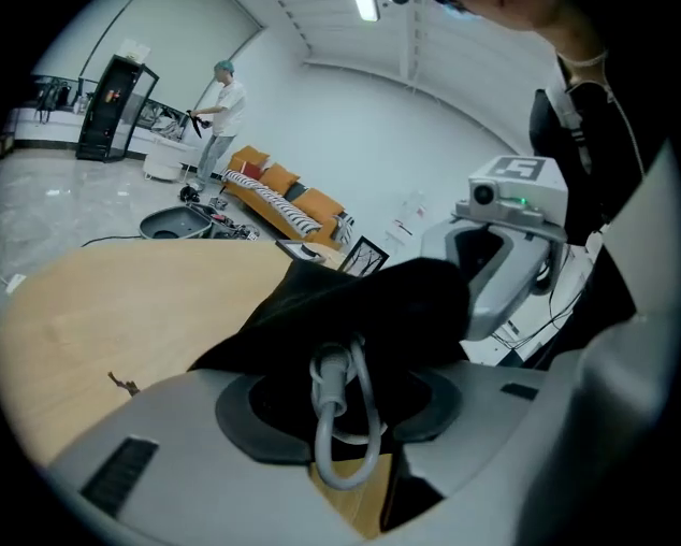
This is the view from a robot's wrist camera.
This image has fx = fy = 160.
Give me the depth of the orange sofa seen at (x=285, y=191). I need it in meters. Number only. 1.89
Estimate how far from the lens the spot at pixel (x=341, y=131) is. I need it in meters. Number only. 1.74
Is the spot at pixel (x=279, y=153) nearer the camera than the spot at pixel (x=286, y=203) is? No.
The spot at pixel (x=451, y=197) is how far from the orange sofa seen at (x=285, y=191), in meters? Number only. 2.00
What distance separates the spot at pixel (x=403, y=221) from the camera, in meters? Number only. 1.62
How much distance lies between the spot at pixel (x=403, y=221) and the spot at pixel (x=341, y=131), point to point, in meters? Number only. 1.51
